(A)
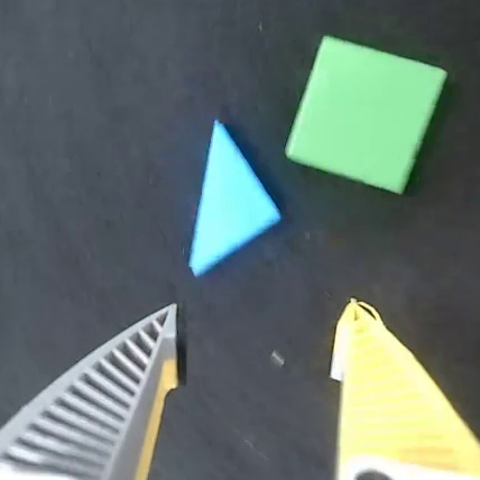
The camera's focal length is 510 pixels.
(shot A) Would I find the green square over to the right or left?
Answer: right
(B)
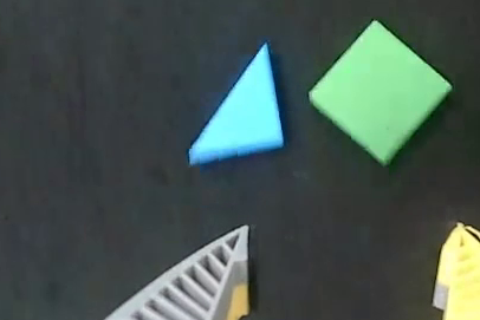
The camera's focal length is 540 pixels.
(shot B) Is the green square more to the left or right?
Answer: right
